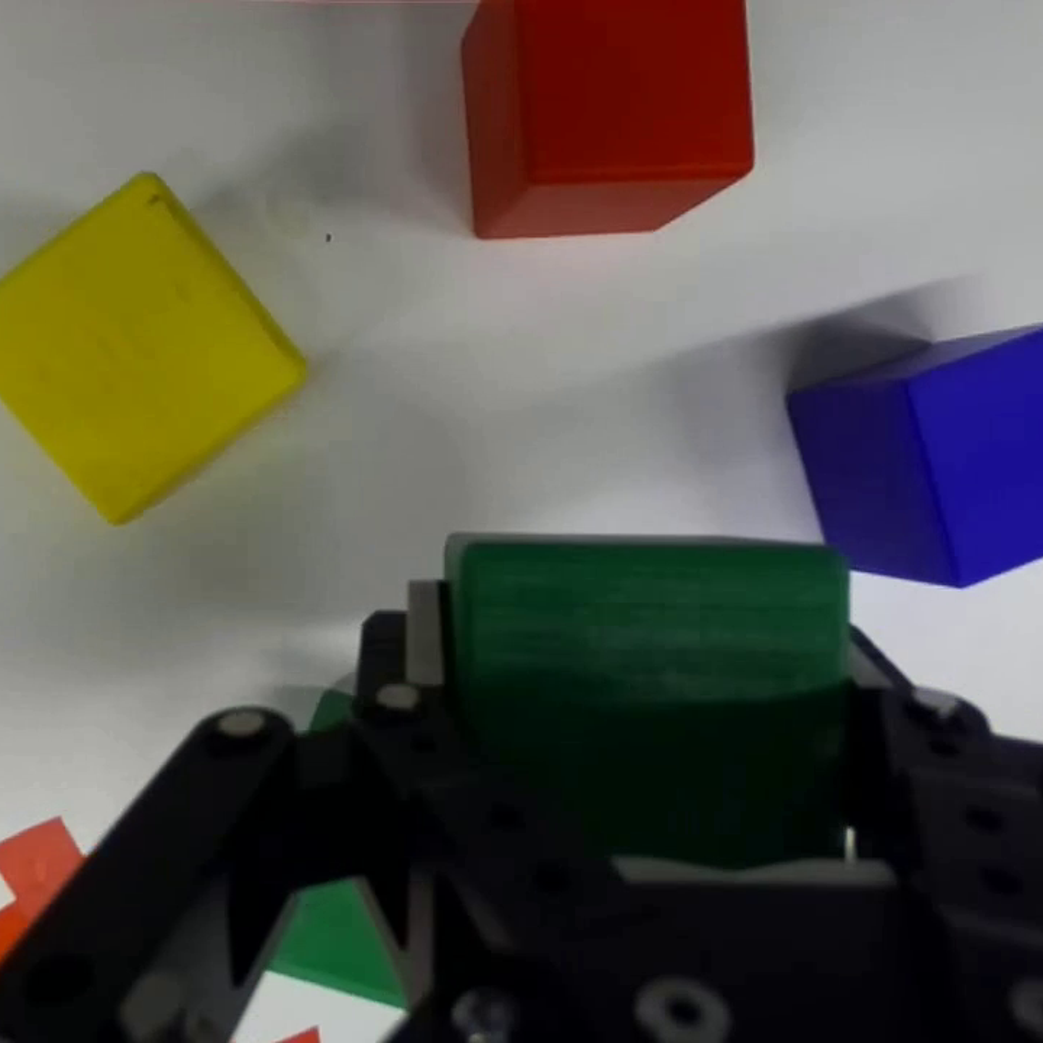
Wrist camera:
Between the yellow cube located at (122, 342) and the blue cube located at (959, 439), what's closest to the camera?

the yellow cube

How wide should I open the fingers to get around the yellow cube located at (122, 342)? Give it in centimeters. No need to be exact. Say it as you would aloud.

five centimetres

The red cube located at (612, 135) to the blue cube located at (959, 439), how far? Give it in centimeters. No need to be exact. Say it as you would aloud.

ten centimetres

